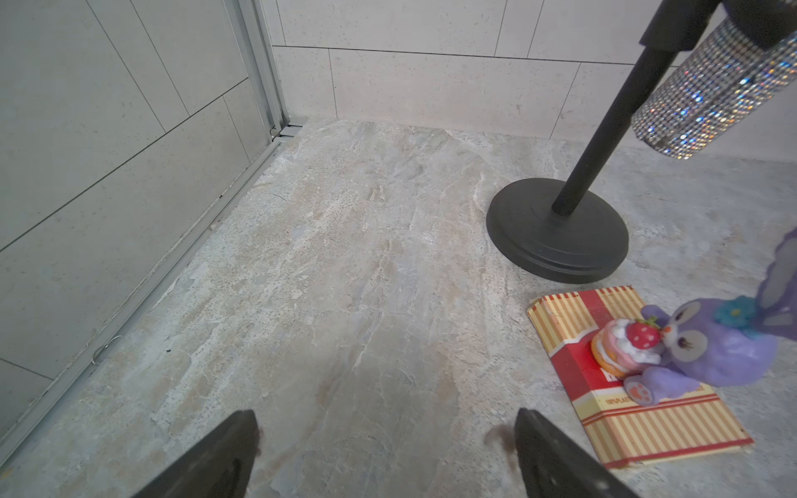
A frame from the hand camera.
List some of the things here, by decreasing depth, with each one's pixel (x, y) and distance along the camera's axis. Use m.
1. black microphone stand: [557, 230]; 0.229 m
2. red striped paper bag: [622, 432]; 0.139 m

